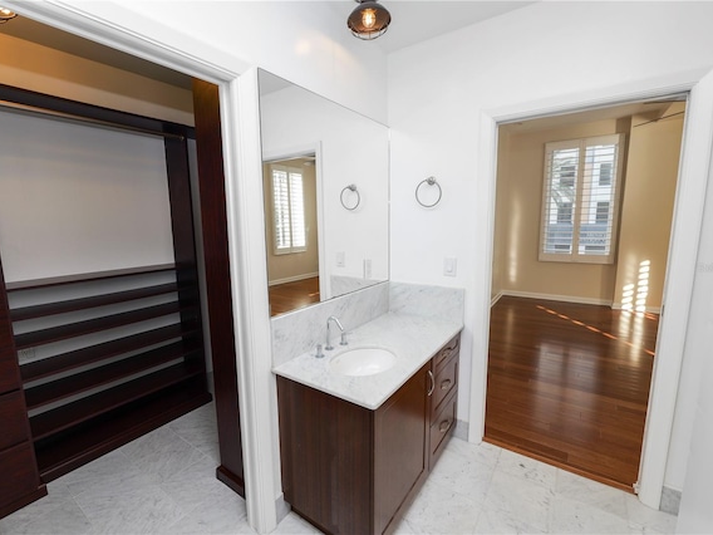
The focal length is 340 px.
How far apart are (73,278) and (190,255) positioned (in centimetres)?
78

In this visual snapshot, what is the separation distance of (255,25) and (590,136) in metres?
5.57

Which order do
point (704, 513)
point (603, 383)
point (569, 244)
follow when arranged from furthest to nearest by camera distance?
point (569, 244), point (603, 383), point (704, 513)

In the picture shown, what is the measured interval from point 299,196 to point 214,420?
1917mm

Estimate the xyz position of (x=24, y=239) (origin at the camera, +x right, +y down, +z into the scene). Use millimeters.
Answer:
(-2152, -182, 2101)

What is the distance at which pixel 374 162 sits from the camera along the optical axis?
7.81ft

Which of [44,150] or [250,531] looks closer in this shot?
[250,531]

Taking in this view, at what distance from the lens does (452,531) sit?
170 centimetres

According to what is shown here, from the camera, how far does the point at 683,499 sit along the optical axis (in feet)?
3.25

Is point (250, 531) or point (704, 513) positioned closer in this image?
point (704, 513)

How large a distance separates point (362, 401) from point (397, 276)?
130 cm

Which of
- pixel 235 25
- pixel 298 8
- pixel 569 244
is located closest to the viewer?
pixel 235 25

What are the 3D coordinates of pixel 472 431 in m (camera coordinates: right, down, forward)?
(0.78, 1.11, 2.35)

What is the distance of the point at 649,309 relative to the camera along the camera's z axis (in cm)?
514

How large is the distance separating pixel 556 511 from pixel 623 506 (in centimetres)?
37

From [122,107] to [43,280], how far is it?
1.36 meters

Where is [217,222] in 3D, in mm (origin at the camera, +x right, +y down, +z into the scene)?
(-728, -232, 1743)

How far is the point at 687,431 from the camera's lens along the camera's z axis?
1749mm

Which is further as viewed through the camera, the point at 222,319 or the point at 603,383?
the point at 603,383

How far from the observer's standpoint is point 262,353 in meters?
1.58

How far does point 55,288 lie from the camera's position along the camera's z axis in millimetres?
2242

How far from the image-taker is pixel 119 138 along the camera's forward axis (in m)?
2.50

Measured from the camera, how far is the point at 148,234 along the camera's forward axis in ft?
8.94
